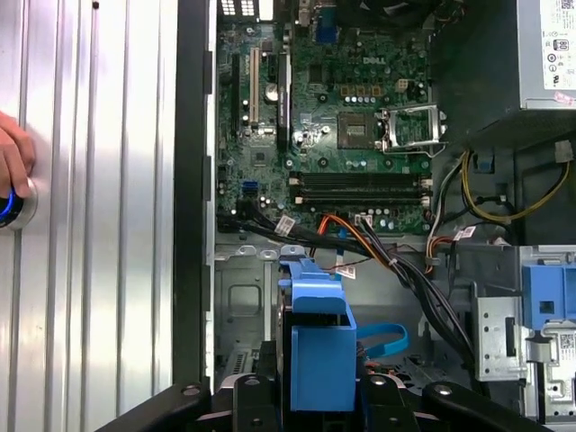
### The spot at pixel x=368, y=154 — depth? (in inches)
16.1 in

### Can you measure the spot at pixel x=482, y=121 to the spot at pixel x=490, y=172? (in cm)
12.6 cm

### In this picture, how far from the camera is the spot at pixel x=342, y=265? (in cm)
35.3 cm

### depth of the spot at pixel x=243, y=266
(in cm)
41.1 cm

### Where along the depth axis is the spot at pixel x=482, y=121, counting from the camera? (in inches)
12.7 in

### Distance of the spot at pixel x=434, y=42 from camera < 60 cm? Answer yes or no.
yes

